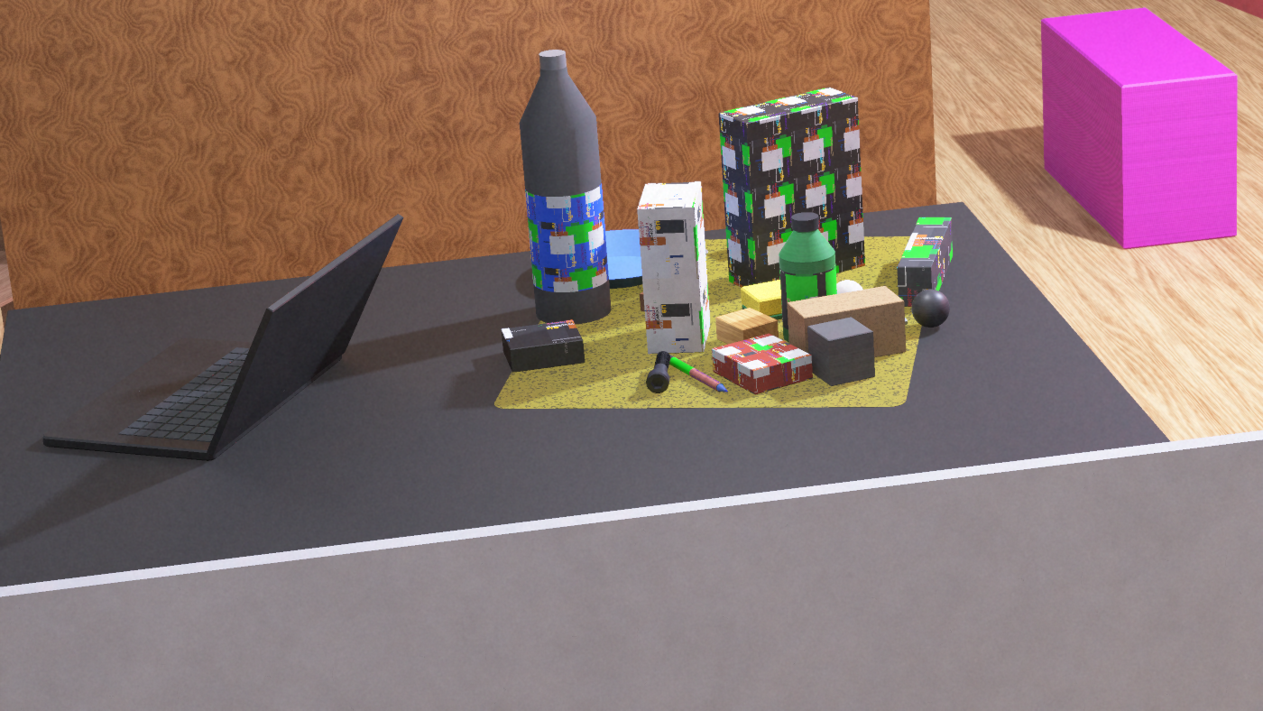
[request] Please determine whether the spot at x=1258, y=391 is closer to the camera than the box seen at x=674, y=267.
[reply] no
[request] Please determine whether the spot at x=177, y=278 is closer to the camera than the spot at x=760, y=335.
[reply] no
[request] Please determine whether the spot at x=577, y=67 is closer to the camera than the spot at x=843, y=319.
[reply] no
